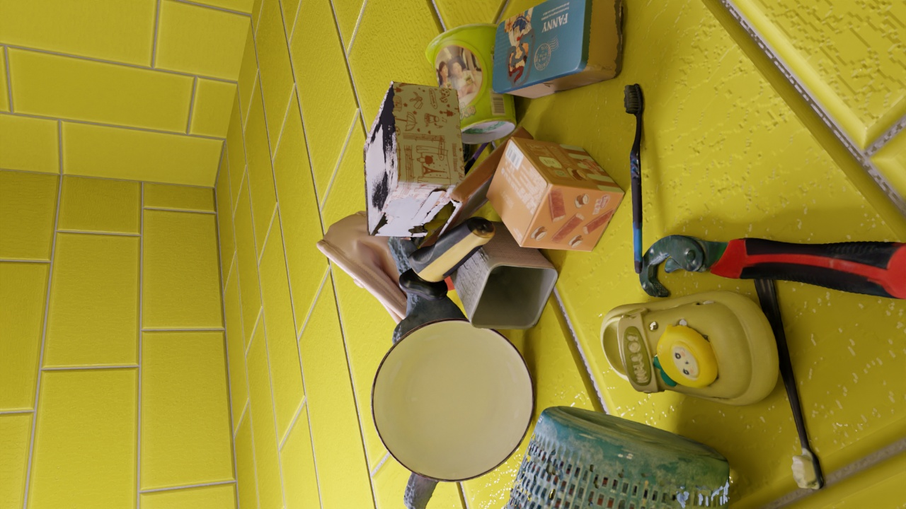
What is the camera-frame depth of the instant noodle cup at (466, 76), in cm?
82.7
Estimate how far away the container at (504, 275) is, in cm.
77.7
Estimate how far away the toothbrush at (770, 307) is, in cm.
48.2
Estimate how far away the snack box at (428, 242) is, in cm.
93.5
